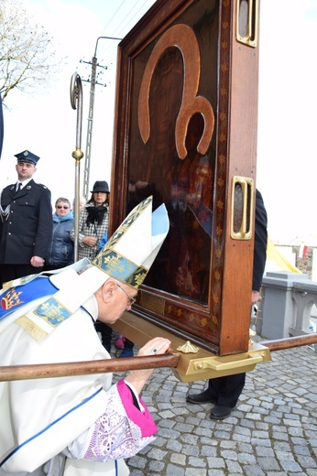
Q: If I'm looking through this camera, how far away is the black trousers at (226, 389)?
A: About 4.55 metres
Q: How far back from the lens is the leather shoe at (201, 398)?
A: About 4.71 metres
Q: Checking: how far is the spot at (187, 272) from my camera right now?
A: About 3.09 metres
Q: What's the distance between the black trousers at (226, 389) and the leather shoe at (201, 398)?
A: About 0.28 metres
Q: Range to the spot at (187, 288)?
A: About 3.09 metres
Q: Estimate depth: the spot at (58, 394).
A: About 2.75 metres
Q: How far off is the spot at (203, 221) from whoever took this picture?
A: About 2.97 metres
